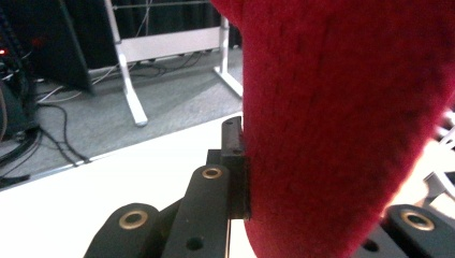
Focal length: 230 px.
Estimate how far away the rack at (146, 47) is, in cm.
162.0
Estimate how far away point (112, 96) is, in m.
1.656
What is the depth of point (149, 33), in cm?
175.6
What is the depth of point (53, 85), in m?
1.739
